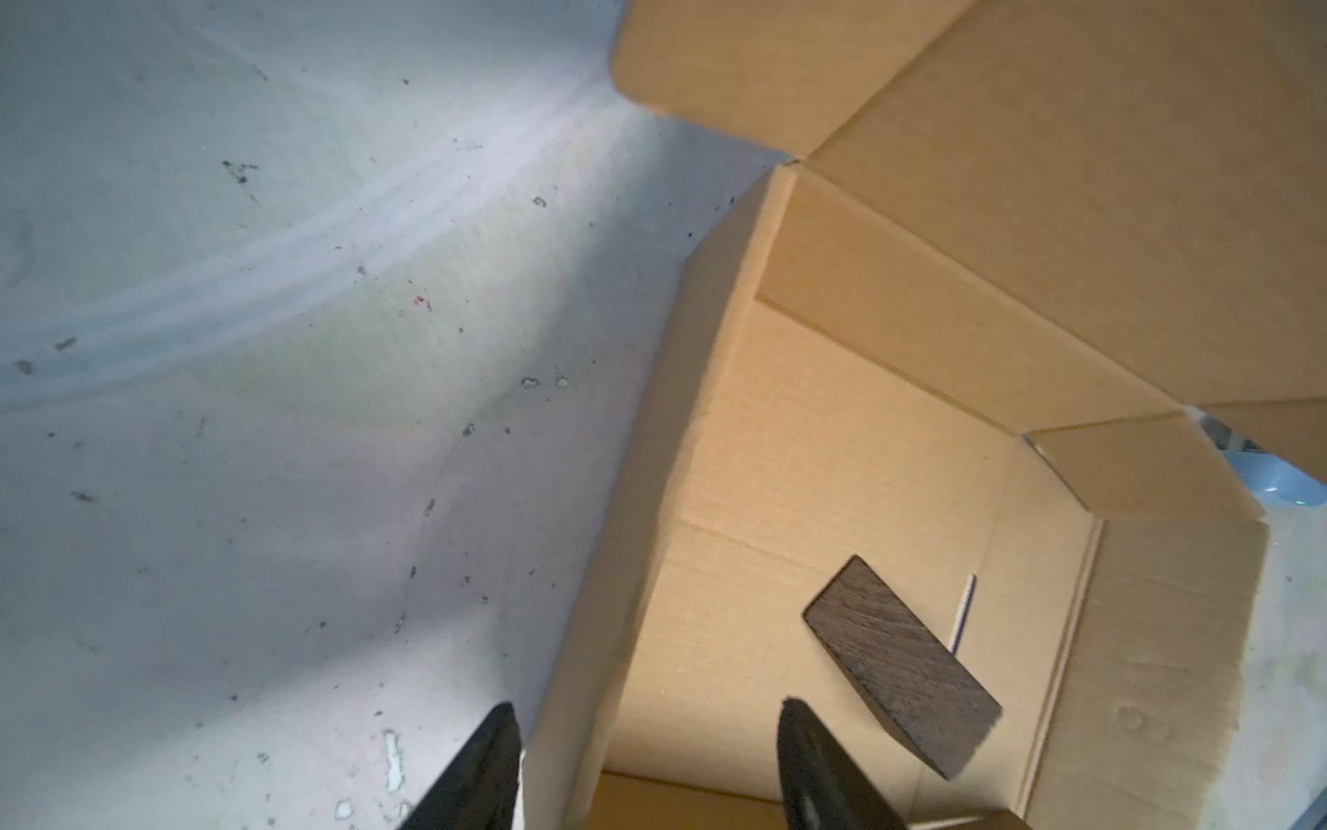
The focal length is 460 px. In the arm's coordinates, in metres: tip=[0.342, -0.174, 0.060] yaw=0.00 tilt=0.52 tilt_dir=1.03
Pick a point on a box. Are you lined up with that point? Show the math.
Box: pixel (826, 445)
Spot straight below the gripper: (593, 627)
Gap right in the picture: about 0.082 m
Gap up in the picture: about 0.052 m
Picture right, in the arm's axes = (cos(yaw), sin(yaw)) = (cos(0.00), sin(0.00)) = (1.000, 0.000)
Picture up, in the arm's axes = (-sin(yaw), cos(yaw)) = (0.000, 1.000)
Move = gap right * picture right + gap up * picture up = 0.082 * (1.000, 0.000) + 0.052 * (0.000, 1.000) = (0.082, 0.052) m
Target = tip + move = (0.342, -0.174) + (0.082, 0.052) = (0.424, -0.122) m
Length of the move = sqrt(0.082^2 + 0.052^2) = 0.097 m
Lined up (within 0.02 m)? 0.097 >= 0.02, so no
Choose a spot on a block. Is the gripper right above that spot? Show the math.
Block: pixel (904, 668)
Spot straight below the gripper: (593, 627)
Gap right in the picture: about 0.109 m
Gap up in the picture: about -0.022 m
Picture right, in the arm's axes = (cos(yaw), sin(yaw)) = (cos(0.00), sin(0.00)) = (1.000, 0.000)
Picture up, in the arm's axes = (-sin(yaw), cos(yaw)) = (0.000, 1.000)
Move = gap right * picture right + gap up * picture up = 0.109 * (1.000, 0.000) + (-0.022) * (0.000, 1.000) = (0.109, -0.022) m
Target = tip + move = (0.342, -0.174) + (0.109, -0.022) = (0.451, -0.196) m
Length of the move = sqrt(0.109^2 + (-0.022)^2) = 0.111 m
Lined up (within 0.02 m)? 0.111 >= 0.02, so no
